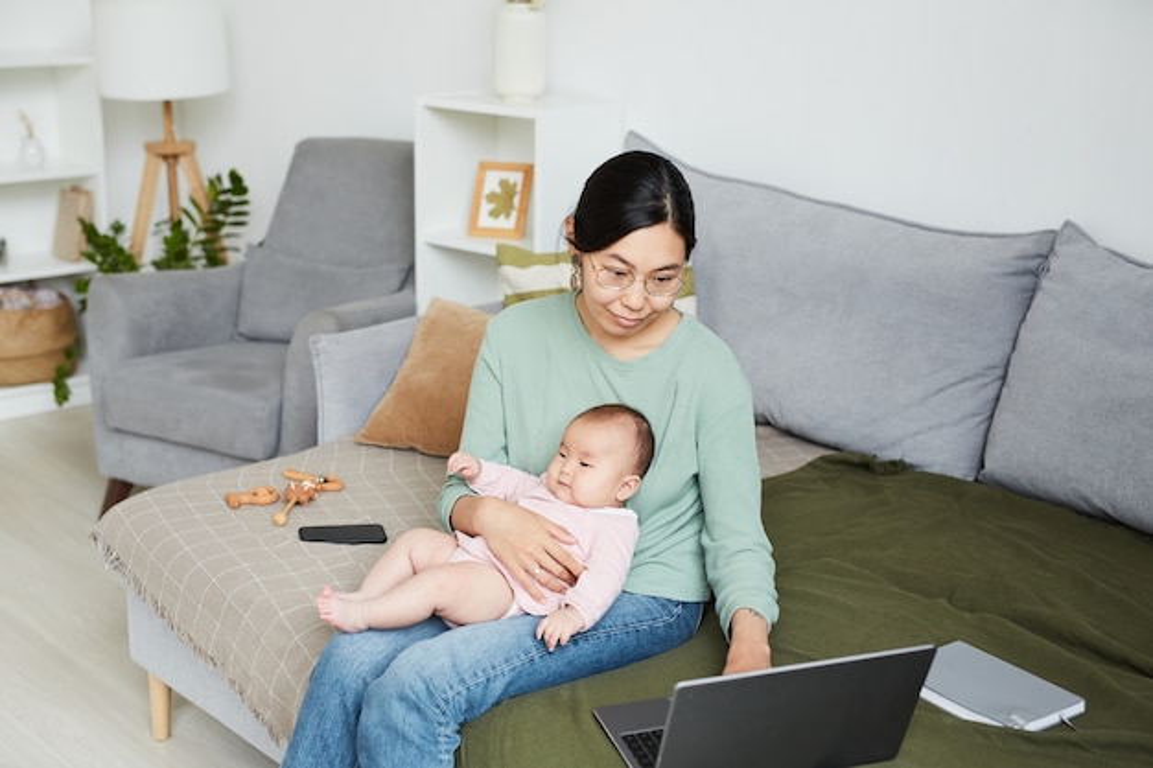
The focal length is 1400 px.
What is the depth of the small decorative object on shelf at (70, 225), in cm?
435.9
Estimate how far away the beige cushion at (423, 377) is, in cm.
263.5
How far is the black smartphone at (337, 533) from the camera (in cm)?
222.7
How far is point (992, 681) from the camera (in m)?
1.76
